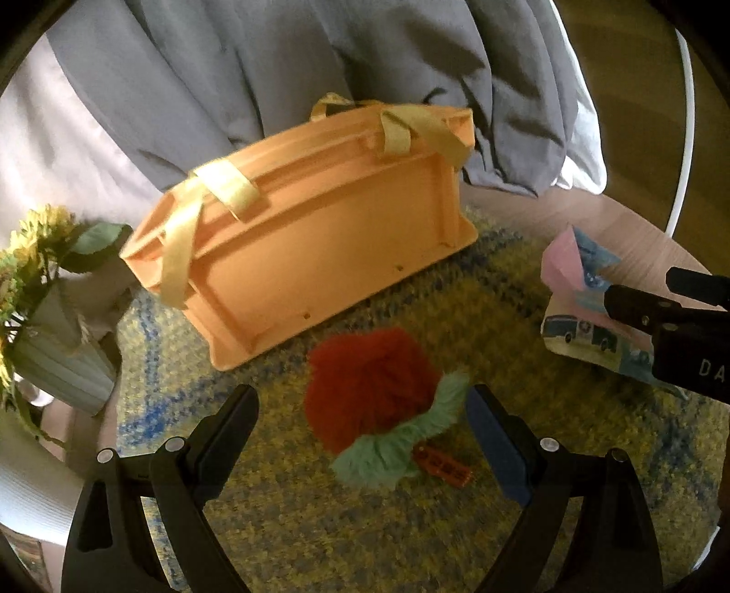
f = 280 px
**What's the distance from my viewpoint to the spot at pixel (406, 450)? Answer in a sentence.**
The depth is 4 inches.

**Which one is closer up, the spot at pixel (295, 369) or the spot at pixel (215, 451)? Tell me briefly.**
Going with the spot at pixel (215, 451).

**Out of the spot at pixel (538, 244) and the spot at pixel (260, 309), which one is the farther away? Answer in a sentence.**
The spot at pixel (538, 244) is further.

**quick q: the spot at pixel (299, 346) under 21 inches from the cam? (Y/N)**
Y

**How much distance separates the camera from the spot at pixel (393, 303)? Tell me briefly.**
10 inches from the camera.

